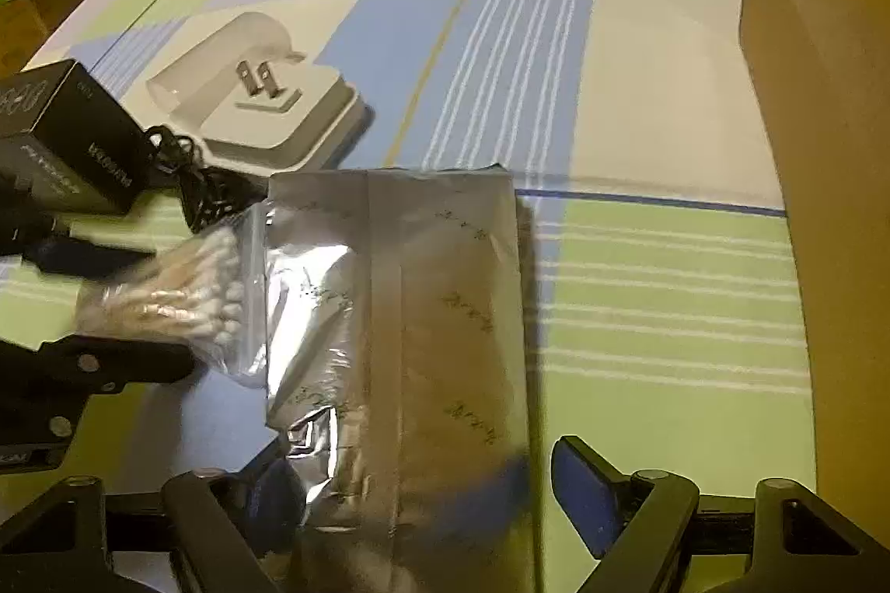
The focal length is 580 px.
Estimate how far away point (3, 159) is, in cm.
23.3
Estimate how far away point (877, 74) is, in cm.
10.0
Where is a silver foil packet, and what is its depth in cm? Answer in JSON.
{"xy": [393, 273], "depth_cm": 13.9}
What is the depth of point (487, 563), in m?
0.115
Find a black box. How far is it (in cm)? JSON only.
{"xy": [48, 127], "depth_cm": 21.2}
